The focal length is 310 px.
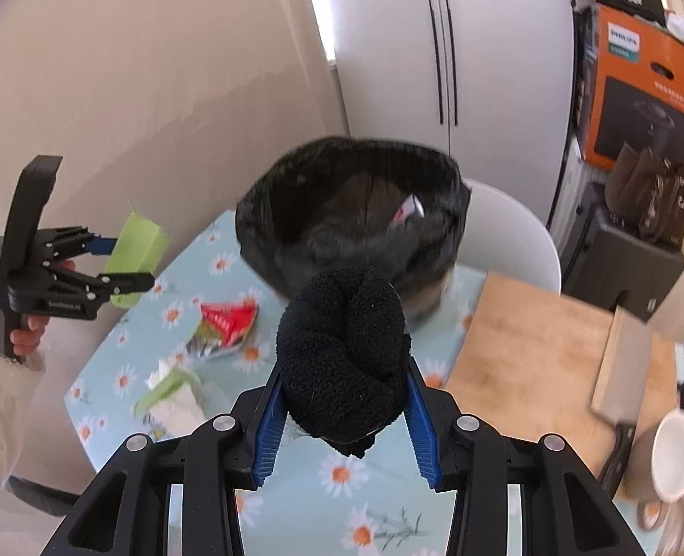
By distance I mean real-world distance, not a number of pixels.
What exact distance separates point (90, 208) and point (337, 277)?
595 millimetres

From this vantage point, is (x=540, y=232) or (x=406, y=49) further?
(x=406, y=49)

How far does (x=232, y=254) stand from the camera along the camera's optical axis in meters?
0.572

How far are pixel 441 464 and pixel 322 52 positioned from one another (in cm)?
136.0

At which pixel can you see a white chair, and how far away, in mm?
(510, 238), 430 mm

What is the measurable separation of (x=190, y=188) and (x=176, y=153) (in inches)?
3.66

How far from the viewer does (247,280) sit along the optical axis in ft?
1.676

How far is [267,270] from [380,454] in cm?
22.8

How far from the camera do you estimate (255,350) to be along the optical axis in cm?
41.0

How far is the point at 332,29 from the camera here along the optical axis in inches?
39.45

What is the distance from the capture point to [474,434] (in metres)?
0.065

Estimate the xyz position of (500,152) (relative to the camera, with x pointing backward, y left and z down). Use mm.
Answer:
(-1073, -663, -532)

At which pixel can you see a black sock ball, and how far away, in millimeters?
(345, 352), 103 millimeters

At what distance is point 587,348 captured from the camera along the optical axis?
29.0 cm

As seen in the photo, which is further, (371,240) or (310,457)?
(310,457)

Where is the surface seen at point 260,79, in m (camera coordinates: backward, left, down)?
(-0.691, 0.223, -0.551)

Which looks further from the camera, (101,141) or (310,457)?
(101,141)

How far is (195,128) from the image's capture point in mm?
587

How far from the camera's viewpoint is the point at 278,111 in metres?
0.786
